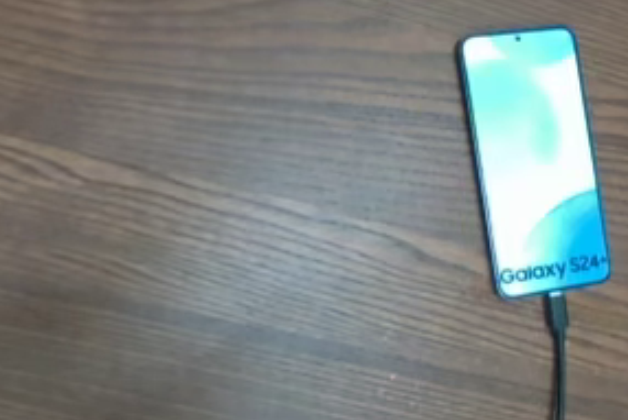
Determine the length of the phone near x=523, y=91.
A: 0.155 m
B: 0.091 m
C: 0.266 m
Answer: A: 0.155 m
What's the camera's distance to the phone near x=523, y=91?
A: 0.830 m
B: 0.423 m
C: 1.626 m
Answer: B: 0.423 m
